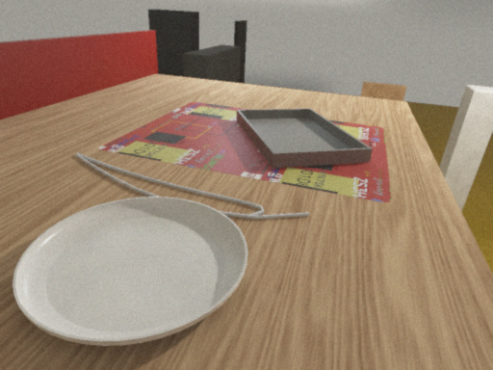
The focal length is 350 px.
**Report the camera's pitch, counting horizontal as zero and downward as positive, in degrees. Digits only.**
27

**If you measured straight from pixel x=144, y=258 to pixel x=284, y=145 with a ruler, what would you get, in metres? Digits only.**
0.336

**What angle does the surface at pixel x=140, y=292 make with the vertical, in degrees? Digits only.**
90

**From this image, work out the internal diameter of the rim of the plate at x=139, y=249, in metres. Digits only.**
0.179

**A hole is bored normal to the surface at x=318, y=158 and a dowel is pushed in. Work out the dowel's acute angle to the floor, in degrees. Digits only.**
0

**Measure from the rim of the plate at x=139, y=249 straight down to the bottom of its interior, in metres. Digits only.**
0.014

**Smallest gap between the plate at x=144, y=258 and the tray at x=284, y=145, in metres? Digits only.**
0.160

